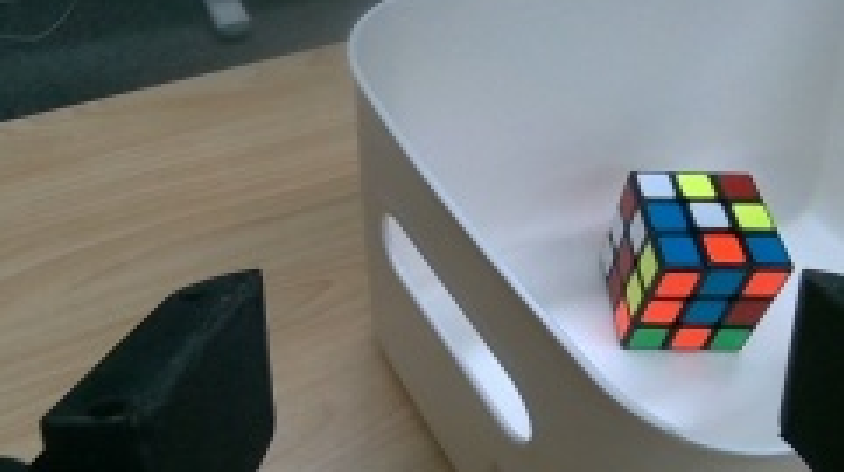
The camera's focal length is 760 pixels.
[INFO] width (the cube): 8 cm.
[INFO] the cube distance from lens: 30 cm.
